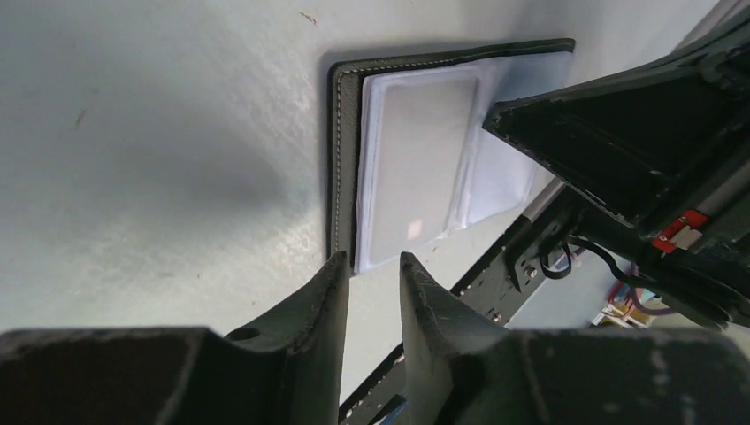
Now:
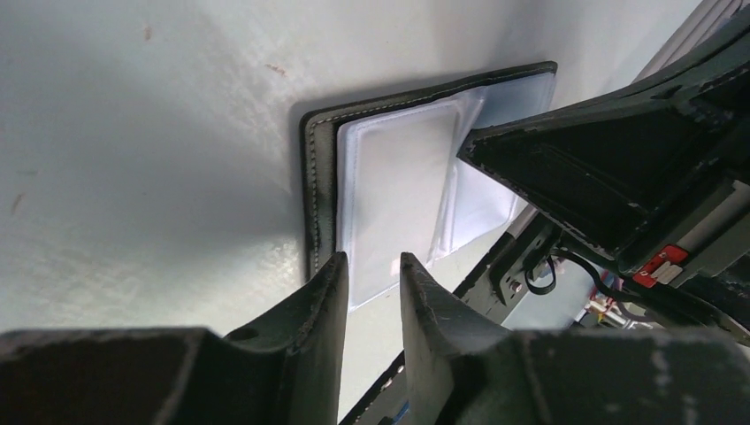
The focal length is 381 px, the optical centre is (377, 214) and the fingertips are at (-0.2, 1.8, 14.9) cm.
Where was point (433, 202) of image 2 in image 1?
[451, 166]
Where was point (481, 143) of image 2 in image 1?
[507, 114]
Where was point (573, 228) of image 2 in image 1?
[594, 197]
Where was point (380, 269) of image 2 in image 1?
[396, 231]
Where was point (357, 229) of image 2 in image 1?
[377, 185]
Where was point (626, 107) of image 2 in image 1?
[651, 76]
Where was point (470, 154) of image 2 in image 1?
[496, 125]
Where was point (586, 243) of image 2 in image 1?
[607, 211]
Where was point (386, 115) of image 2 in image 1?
[409, 72]
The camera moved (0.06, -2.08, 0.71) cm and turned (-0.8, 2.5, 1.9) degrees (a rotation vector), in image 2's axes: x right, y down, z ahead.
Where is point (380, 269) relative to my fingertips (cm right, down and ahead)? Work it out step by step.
In image 1: (396, 231)
Lens distortion: small
Corrected for the turn = (396, 231) rotated by (0.8, -2.5, -1.9) degrees = (380, 225)
Disparity in y = 225 − 269 = -44 px
Pixels from centre = 225 − 214 = 11 px
Depth = (focal length × move down − pixels from centre × move ahead) / disparity = (381 × (-2.08) − 11 × 0.71) / (-44) = (-792.48 − 7.81) / (-44) = -800.29 / (-44) = 18.2 cm
Right of the camera = (x − centre x) × depth / focal length = (380 − 377) × 18.2 / 381 = 0.1 cm
Down from the camera = (y − centre y) × depth / focal length = (269 − 214) × 18.2 / 381 = 2.6 cm
Offset = (right, down, depth) − fingertips = (0.1, 2.6, 18.2) − (-0.2, 1.8, 14.9) = (0.3, 0.8, 3.3) cm
Is that point where the fingertips would close? no
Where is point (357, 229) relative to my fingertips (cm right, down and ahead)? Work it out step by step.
In image 1: (377, 185)
Lens distortion: small
Corrected for the turn = (377, 185) rotated by (0.8, -2.5, -1.9) degrees = (359, 180)
Disparity in y = 180 − 229 = -49 px
Pixels from centre = 180 − 214 = -34 px
Depth = (focal length × move down − pixels from centre × move ahead) / disparity = (381 × (-2.08) − (-34) × 0.71) / (-49) = (-792.48 − (-24.14)) / (-49) = -768.34 / (-49) = 15.7 cm
Right of the camera = (x − centre x) × depth / focal length = (357 − 377) × 15.7 / 381 = -0.8 cm
Down from the camera = (y − centre y) × depth / focal length = (229 − 214) × 15.7 / 381 = 0.6 cm
Offset = (right, down, depth) − fingertips = (-0.8, 0.6, 15.7) − (-0.2, 1.8, 14.9) = (-0.6, -1.2, 0.8) cm
Is that point where the fingertips would close? maybe
